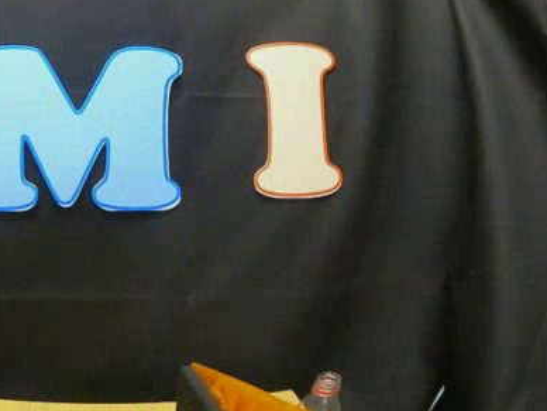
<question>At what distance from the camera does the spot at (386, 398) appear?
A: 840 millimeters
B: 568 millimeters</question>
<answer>A</answer>
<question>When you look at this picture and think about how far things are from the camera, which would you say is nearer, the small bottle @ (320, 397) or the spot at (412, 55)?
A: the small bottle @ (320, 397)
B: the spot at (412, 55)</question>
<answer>A</answer>
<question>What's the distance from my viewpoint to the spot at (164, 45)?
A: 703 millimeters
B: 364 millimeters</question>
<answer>A</answer>
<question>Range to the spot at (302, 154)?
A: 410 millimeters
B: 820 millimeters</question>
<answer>B</answer>
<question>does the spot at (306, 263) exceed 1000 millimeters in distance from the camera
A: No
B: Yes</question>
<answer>A</answer>
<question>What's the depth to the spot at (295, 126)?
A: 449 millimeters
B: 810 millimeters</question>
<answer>B</answer>
